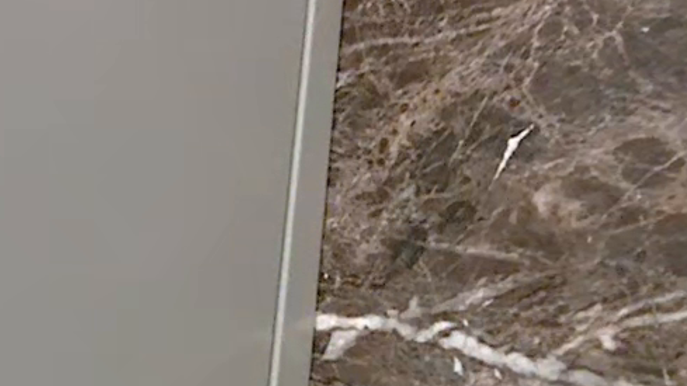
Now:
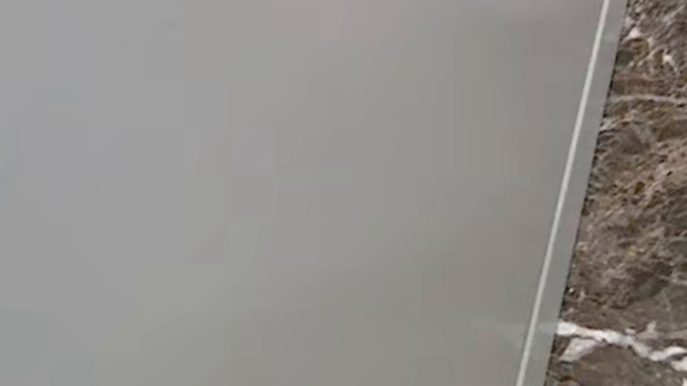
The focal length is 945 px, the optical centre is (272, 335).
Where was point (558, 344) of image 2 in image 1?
[318, 341]
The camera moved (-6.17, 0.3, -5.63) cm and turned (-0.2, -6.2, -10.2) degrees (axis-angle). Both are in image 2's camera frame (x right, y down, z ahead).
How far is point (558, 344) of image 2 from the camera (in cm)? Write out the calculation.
Match in image 1: (318, 341)
Lens distortion: small
With the camera's turn undone = (318, 341) rotated by (0.2, 6.2, 10.2) degrees = (419, 355)
Disparity in x = 419 − 558 = -139 px
Pixels from centre = 419 − 272 = 147 px
Depth = (focal length × move right − pixels from centre × move ahead) ÷ disparity = (945 × (-6.17) − 147 × (-5.63)) ÷ (-139) = (-5830.65 − (-827.61)) ÷ (-139) = -5003.04 ÷ (-139) = 36.0 cm
